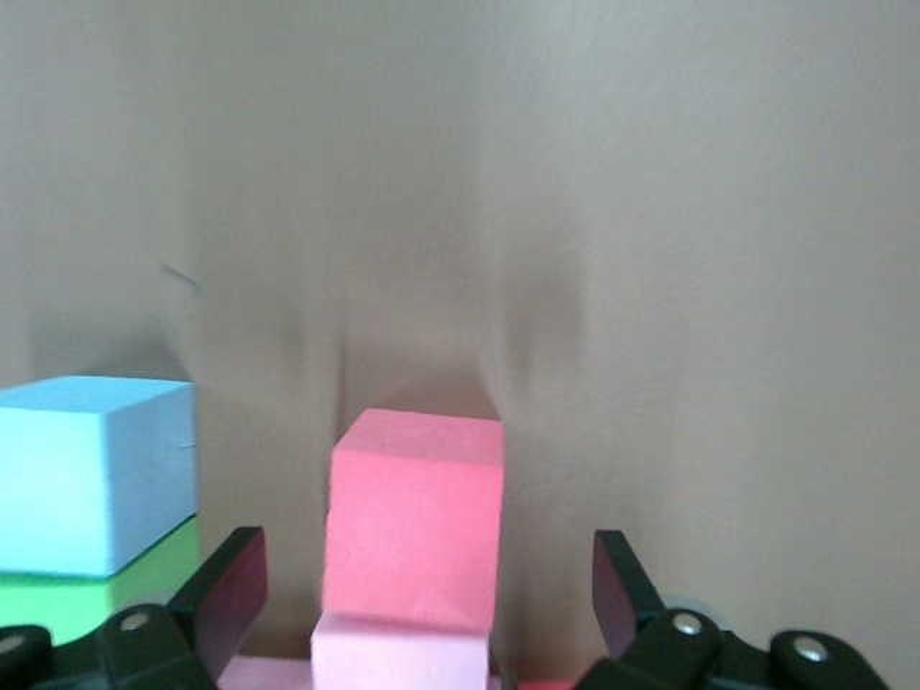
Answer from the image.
- Is the green block at (72, 607) leftwards compared to the claw? True or false?
- true
- Determine whether the pink block at (413, 521) is within 30 mm of the end-effector fingertips. True or false?
- true
- how much further forward from fingertips to the green block at (72, 607)
- 25 mm
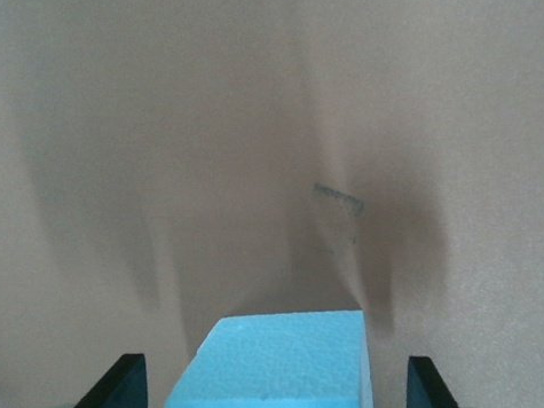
- Determine whether the light blue block is within 80 mm of the end-effector fingertips. True or false?
- true
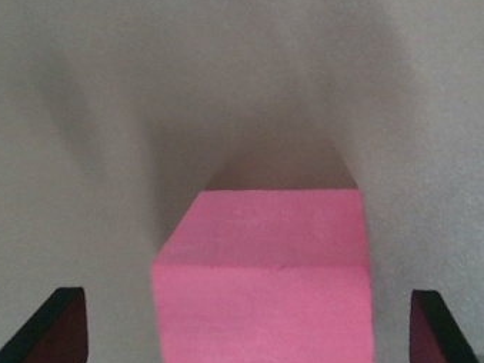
- Determine whether the pink block is within 59 mm of the end-effector fingertips. True or false?
- true
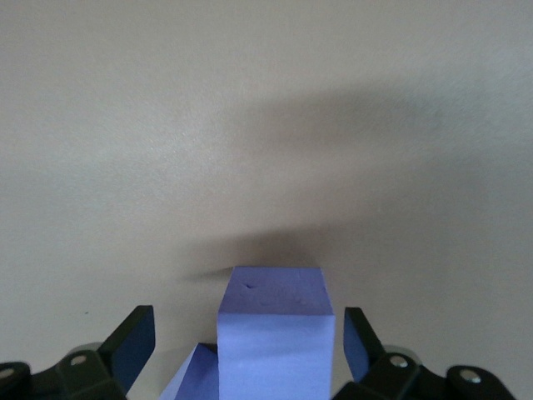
- Determine whether the purple block at (276, 318) is within 30 mm of the end-effector fingertips. True or false?
- true
